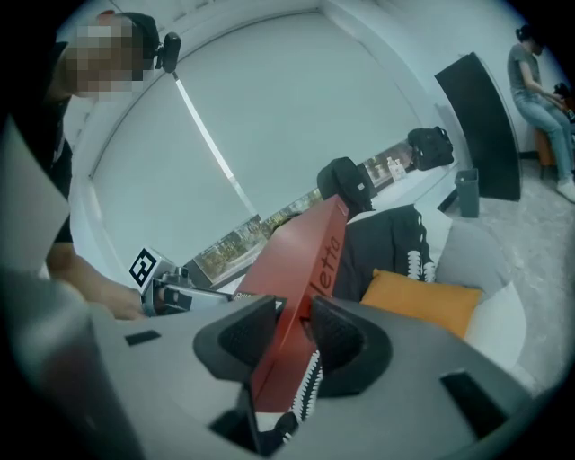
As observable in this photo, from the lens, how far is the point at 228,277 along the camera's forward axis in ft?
3.56

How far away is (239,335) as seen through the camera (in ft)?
0.20

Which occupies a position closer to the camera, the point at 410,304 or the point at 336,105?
the point at 410,304

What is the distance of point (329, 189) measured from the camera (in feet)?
2.37

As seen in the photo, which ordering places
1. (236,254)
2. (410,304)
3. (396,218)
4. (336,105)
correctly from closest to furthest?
(410,304)
(396,218)
(336,105)
(236,254)

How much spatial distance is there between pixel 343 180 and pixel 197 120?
3.665ft

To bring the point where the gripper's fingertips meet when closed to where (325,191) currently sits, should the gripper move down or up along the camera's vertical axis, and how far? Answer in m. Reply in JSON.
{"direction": "up", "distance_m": 0.262}

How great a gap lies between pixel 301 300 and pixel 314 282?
0.77 inches

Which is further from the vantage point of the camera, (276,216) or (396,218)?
(276,216)

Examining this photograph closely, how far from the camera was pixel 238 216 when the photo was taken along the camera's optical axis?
0.89m

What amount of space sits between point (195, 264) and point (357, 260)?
1303mm

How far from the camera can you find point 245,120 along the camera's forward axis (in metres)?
0.75

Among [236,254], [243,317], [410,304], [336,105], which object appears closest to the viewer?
[243,317]

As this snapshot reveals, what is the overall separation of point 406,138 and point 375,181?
19.47 inches

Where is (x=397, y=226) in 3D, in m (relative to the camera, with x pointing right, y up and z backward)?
(0.405, 0.007, -0.455)

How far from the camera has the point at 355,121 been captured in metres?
0.80

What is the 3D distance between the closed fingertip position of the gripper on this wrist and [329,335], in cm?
4.7

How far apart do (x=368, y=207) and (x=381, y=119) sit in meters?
0.78

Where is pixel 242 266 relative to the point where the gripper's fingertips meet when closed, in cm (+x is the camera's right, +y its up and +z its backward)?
(-43.8, -27.3, -99.7)

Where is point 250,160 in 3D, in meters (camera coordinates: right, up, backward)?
(-0.287, 0.450, -0.817)

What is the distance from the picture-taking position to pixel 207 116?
2.352 ft

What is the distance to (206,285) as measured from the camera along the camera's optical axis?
1082 mm

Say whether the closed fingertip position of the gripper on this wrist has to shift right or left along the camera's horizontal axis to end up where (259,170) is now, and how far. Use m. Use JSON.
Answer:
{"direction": "left", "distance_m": 0.220}

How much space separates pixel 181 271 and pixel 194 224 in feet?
2.82

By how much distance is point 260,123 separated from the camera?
30.15 inches

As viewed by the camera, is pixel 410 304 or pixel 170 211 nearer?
pixel 410 304

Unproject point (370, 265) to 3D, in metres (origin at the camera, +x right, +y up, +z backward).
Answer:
(0.308, -0.148, -0.493)
